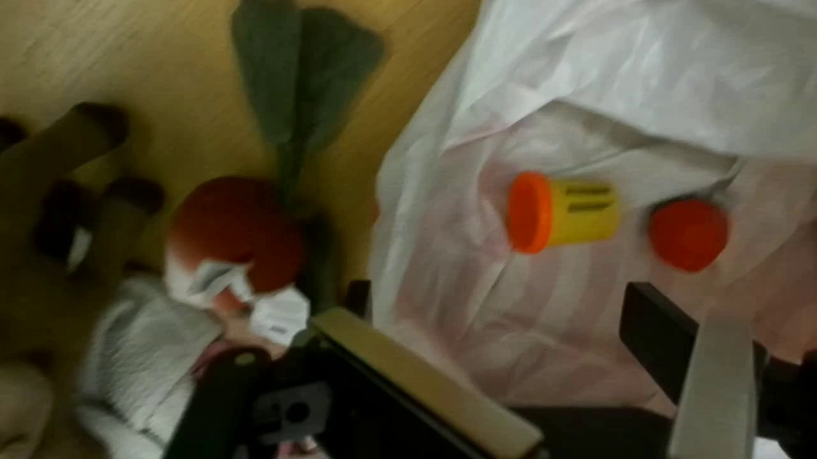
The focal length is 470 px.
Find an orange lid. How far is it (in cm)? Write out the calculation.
Location: (528, 220)
Opposite edges: (526, 252), (533, 172)
Apparent size = sqrt((533 - 526)^2 + (252 - 172)^2) = 80 px
Physical size ≈ 5.0 cm
Distance = focal length * physical size / apparent size = 470 * 5.0 / 80 = 29.4 cm
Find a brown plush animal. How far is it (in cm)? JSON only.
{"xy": [55, 300], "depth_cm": 24.8}
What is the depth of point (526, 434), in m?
0.072
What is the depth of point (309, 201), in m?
0.315
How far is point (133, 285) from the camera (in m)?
0.304
